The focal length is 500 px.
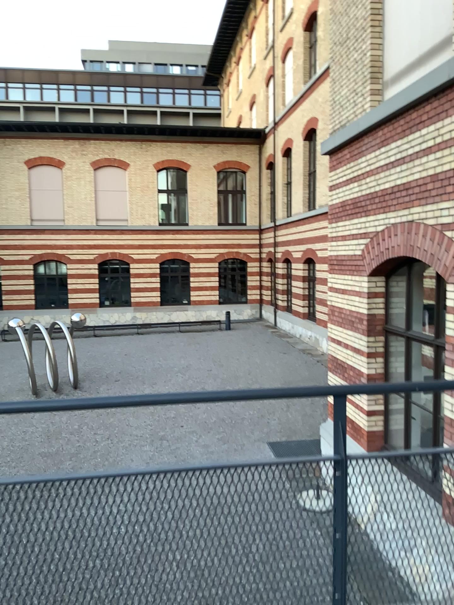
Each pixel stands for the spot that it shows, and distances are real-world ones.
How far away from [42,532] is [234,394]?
0.66 m

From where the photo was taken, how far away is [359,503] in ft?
4.99

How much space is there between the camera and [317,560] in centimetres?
152

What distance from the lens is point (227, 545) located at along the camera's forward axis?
147cm

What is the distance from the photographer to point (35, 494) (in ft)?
4.53

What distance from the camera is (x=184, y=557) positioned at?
1.45 m

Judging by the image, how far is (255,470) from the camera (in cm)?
147

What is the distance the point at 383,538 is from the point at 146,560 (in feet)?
2.36

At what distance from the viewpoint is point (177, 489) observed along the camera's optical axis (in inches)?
56.6

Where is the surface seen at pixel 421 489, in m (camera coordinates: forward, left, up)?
(1.54, -0.60, -0.60)

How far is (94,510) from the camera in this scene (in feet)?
4.60

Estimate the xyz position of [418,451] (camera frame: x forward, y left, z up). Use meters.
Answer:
(1.53, -0.59, -0.48)

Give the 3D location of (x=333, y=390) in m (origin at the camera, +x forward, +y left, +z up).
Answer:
(1.47, -0.31, -0.28)

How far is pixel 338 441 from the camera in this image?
4.90 feet
